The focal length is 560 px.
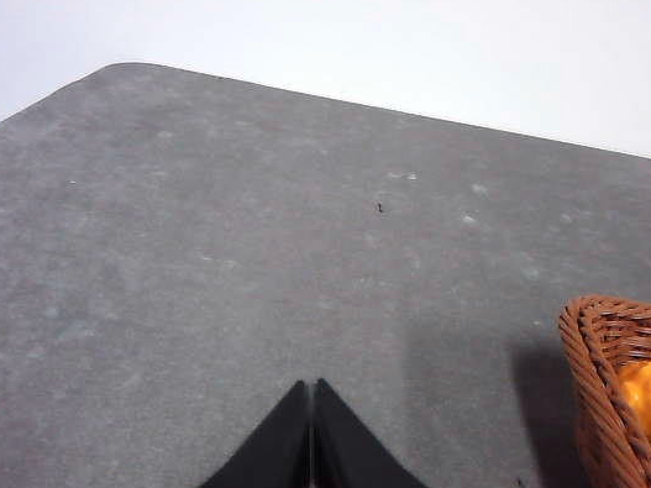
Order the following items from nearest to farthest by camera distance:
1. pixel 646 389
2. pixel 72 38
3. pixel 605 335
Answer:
pixel 646 389
pixel 605 335
pixel 72 38

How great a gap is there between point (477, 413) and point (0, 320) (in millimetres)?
260

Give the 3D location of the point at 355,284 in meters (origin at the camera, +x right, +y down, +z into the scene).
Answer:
(0.020, 0.028, 0.385)

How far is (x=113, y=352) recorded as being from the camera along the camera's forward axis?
0.293m

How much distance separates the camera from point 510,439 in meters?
0.289

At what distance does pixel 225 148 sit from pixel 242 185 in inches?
3.17

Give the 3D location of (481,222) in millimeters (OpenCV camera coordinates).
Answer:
(137, -18, 498)

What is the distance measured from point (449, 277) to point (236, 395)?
19.6cm

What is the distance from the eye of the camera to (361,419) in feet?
0.928

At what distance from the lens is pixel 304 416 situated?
0.107 metres

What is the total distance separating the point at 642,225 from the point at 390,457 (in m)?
0.548

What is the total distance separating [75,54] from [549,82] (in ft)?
1.973

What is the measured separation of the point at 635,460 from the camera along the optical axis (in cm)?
19.9

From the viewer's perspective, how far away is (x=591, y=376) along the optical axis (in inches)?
9.33

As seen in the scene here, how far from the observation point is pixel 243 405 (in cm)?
27.7

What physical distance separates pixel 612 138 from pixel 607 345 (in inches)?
20.90

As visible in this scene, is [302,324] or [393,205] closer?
[302,324]

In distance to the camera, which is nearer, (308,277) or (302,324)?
(302,324)

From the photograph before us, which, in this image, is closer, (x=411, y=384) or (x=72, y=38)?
(x=411, y=384)

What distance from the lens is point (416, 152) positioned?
0.623 metres

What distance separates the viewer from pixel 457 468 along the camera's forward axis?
0.266m

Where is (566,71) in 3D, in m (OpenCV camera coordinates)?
(0.293, -0.210, 0.696)

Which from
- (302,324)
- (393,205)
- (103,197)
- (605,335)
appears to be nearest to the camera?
(605,335)
